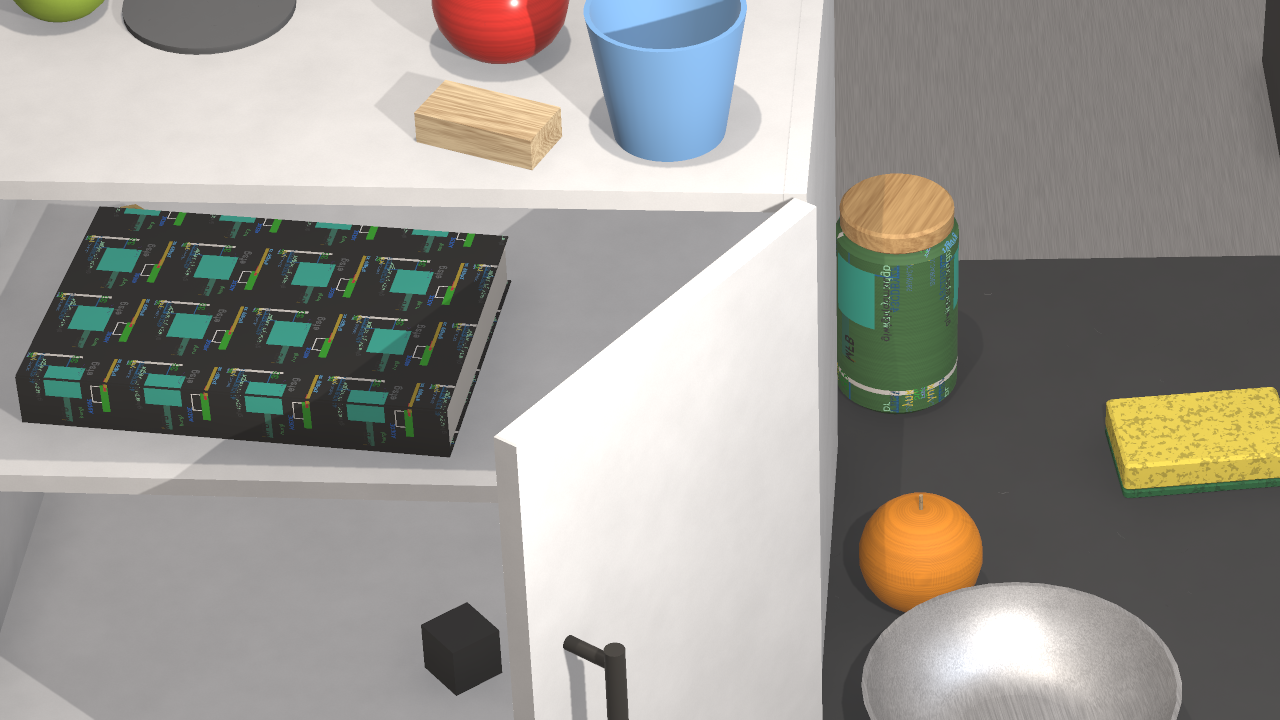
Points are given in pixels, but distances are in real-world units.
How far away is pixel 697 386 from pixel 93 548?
0.594 metres

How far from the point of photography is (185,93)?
2188 mm

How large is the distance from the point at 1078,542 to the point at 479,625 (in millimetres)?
383

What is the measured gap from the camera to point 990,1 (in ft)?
14.698

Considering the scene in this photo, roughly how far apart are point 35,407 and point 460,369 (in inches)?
9.49

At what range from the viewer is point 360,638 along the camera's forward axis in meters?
2.426

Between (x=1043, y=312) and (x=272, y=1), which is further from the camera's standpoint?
(x=1043, y=312)

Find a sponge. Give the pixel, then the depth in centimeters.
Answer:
(1195, 442), 252.6 centimeters

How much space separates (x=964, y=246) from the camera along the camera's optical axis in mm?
4105

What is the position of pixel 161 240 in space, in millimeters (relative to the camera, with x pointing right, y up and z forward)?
(-279, 70, 2366)

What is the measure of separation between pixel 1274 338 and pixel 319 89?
30.01 inches

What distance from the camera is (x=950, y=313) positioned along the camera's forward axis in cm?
257.1

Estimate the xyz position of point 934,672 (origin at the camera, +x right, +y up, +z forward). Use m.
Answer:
(0.172, -0.183, 2.377)

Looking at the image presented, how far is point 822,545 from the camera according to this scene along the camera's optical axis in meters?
2.375

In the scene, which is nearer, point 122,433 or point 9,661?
point 122,433

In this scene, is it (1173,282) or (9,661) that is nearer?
(9,661)

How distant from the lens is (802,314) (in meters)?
2.110

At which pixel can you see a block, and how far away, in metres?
(461, 648), 2.365 metres

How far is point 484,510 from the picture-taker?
2.520 m
